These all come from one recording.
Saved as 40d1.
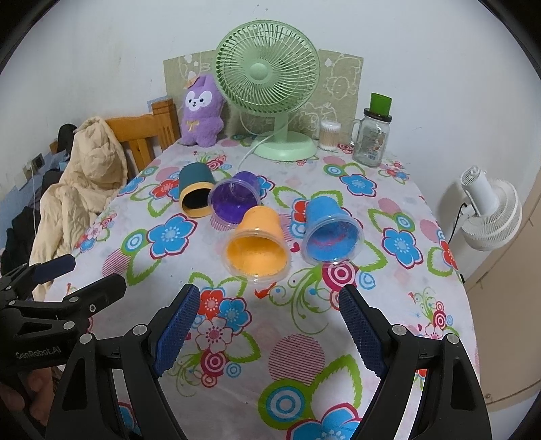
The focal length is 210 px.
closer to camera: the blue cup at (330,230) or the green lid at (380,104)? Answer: The blue cup
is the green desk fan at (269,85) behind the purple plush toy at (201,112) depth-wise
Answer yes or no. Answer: No
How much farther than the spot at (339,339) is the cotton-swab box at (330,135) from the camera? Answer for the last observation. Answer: 29.9 centimeters
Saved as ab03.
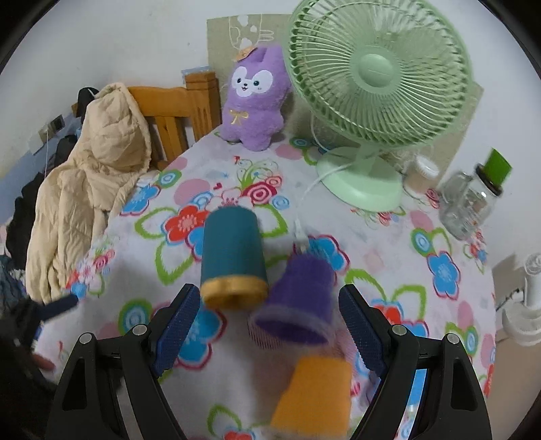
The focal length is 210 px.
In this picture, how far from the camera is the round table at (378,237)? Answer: 28.2 centimeters
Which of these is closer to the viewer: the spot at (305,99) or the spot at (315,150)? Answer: The spot at (305,99)
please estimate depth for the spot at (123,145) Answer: 45.0 centimeters
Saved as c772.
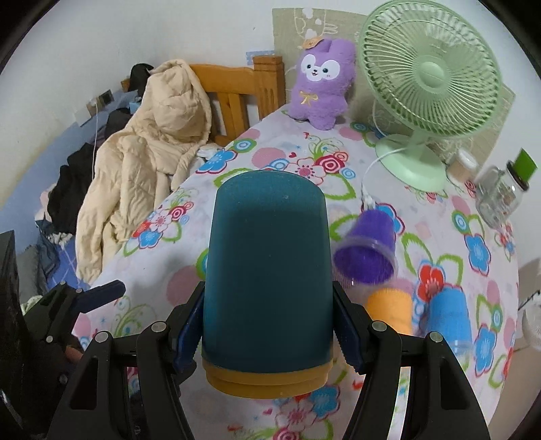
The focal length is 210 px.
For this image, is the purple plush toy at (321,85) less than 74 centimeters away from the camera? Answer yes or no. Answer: Yes
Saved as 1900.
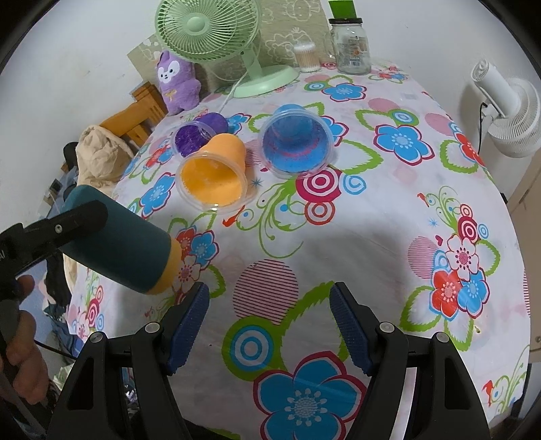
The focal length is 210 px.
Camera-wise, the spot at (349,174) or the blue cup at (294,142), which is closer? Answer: The spot at (349,174)
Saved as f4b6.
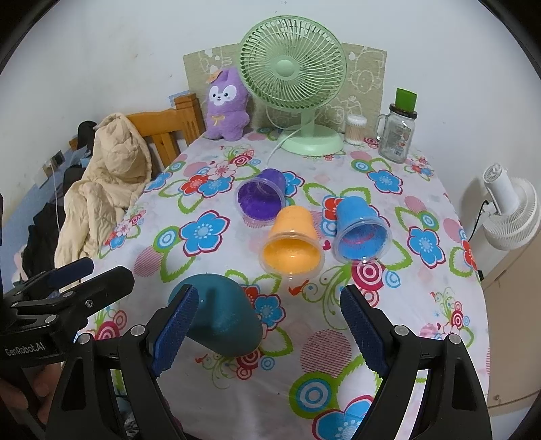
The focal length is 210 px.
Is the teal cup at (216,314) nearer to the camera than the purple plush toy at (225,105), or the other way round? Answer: The teal cup
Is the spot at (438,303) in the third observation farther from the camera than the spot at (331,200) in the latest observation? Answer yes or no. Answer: No
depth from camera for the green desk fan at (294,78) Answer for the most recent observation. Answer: 30.5 centimeters
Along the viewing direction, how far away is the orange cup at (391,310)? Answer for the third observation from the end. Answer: 16.1 centimeters
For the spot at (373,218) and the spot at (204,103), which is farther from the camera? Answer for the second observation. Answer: The spot at (204,103)
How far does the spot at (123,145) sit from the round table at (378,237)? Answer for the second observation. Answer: 65.4 centimeters
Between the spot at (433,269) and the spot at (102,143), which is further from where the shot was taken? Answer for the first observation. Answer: The spot at (102,143)
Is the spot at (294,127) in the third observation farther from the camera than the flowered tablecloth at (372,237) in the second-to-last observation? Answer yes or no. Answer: Yes
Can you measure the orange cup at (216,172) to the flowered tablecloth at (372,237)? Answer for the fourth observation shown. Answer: 19.7 centimeters
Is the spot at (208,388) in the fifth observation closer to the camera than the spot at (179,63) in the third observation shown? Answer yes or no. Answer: Yes
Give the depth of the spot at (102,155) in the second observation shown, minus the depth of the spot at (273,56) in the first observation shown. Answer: 13.2 centimeters
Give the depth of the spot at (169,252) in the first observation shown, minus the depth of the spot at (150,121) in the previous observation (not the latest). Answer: -35.2 centimeters
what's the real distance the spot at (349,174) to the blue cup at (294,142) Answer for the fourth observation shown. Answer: 8.5 centimeters
